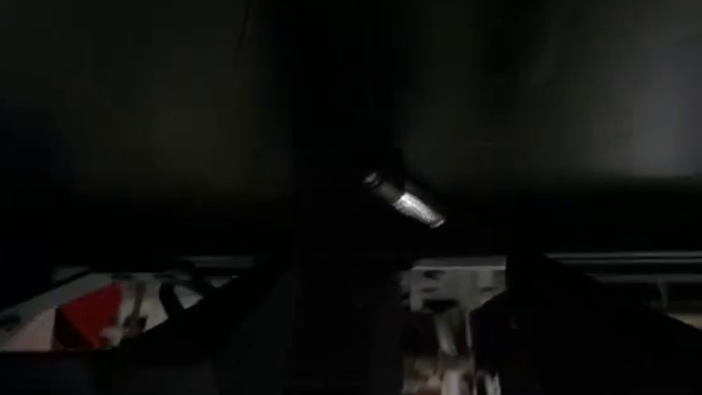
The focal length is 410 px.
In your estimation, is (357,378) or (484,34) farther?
(357,378)

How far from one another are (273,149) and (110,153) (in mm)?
45

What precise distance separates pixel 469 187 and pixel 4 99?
0.396 ft

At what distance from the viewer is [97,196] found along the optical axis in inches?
5.46

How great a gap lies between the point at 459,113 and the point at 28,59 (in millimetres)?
87

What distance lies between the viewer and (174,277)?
0.181 metres

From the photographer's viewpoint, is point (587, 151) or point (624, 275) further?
point (624, 275)

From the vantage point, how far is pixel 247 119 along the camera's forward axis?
9.5cm

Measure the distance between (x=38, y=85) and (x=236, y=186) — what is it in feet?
0.186

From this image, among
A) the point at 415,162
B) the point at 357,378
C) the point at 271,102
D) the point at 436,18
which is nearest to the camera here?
the point at 436,18

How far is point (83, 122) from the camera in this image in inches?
3.82

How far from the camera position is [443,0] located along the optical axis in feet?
0.204

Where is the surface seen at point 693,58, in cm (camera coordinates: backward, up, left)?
(-7.2, 2.5, -6.2)

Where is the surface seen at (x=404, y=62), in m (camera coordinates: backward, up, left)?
(-0.075, 0.025, -0.010)

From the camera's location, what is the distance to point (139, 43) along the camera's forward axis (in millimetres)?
73

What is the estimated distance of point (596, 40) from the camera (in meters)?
0.069

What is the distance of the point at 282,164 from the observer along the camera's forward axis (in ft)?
0.381
